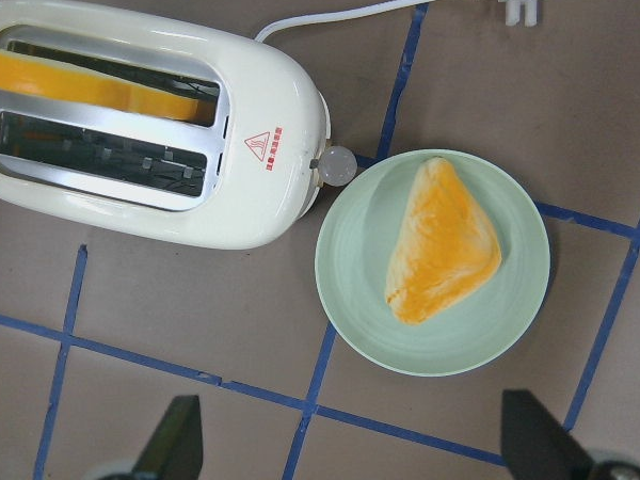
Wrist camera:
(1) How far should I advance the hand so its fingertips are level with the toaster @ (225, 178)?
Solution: 138 mm from the fingertips.
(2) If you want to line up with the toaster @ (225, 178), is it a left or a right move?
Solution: For the toaster @ (225, 178), it's left.
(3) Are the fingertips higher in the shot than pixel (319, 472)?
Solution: Yes.
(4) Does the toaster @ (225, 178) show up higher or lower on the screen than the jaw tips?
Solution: In the image, the toaster @ (225, 178) appears higher than the jaw tips.
